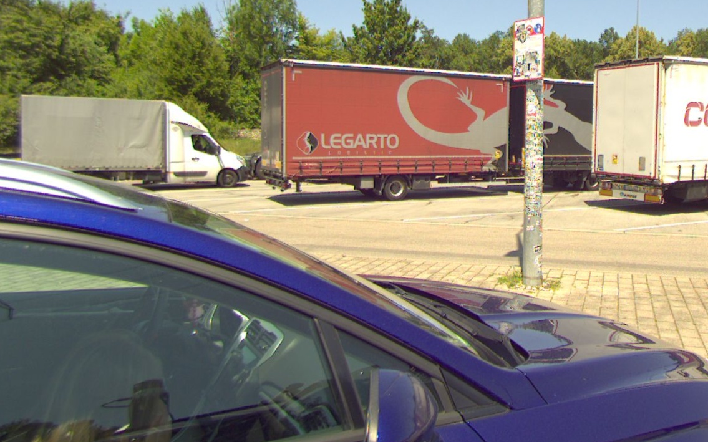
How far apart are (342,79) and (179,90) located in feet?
76.9

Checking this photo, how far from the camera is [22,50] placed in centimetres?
3876

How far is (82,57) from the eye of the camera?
4235 cm

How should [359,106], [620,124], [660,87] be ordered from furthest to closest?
[359,106] → [620,124] → [660,87]

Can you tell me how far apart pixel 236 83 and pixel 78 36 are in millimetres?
10887

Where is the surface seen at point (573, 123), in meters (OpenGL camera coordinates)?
(8.06, 3.41, -21.48)

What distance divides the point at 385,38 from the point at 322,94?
26.6 meters

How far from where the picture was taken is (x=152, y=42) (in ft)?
140

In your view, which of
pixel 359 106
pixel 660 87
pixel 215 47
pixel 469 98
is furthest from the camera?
pixel 215 47

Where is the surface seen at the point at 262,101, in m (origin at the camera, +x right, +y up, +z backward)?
(-2.70, 3.51, -19.11)

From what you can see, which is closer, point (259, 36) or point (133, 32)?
point (259, 36)

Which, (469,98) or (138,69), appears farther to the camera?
(138,69)

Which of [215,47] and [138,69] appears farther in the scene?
[215,47]

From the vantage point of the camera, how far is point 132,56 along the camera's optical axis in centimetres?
4524

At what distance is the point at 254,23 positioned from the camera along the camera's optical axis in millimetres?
40886

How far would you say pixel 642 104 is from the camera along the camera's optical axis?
14959 mm

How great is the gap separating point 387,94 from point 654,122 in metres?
7.89

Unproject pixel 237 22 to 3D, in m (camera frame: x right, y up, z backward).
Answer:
(-7.57, 12.69, -41.44)

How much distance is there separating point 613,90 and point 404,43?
96.9 feet

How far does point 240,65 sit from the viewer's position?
1779 inches

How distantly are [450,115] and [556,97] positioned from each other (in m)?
4.46

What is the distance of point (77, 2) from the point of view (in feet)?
152

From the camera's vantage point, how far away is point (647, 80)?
14.7 meters
